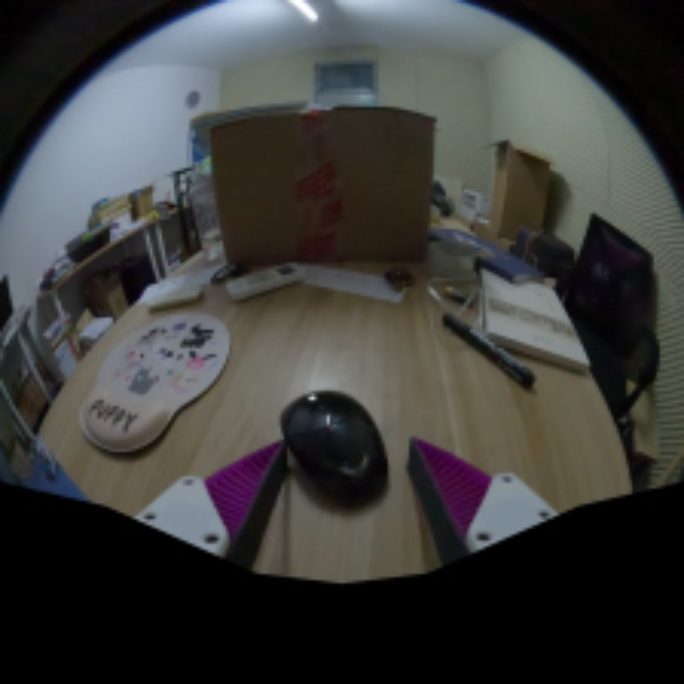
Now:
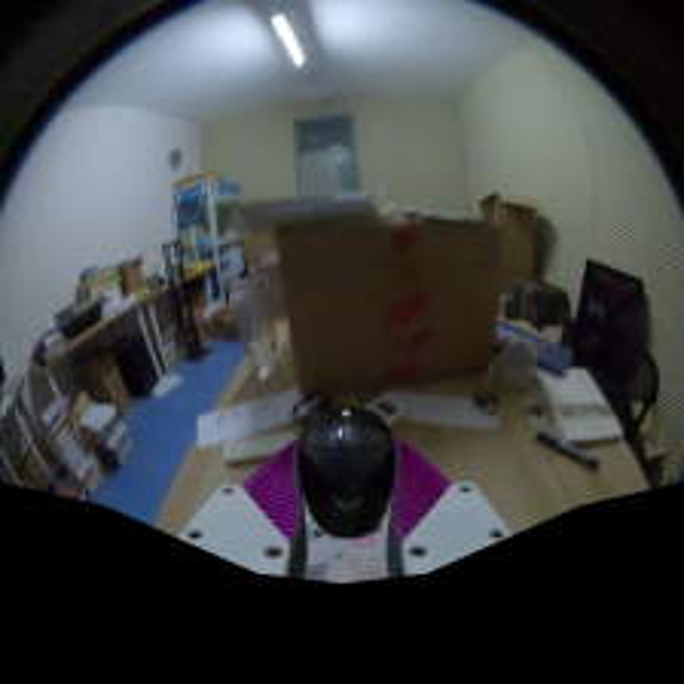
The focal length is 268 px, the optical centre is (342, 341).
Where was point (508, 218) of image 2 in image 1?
[519, 165]
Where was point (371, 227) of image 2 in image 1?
[282, 117]
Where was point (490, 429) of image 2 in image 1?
[387, 301]
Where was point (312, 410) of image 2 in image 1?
[227, 273]
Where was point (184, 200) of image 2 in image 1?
[200, 133]
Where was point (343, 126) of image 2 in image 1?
[366, 70]
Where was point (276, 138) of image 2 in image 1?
[296, 78]
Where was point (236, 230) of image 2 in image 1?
hidden
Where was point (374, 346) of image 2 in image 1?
[286, 217]
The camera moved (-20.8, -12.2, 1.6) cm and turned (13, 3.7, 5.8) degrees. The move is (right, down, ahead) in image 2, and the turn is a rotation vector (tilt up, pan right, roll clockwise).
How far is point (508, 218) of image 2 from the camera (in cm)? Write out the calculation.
Match in image 1: (519, 165)
Lens distortion: too large to triangulate
Estimated depth ≈ 164.1 cm
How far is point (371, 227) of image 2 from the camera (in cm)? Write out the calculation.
Match in image 1: (282, 117)
Lens distortion: too large to triangulate
Estimated depth ≈ 38.7 cm
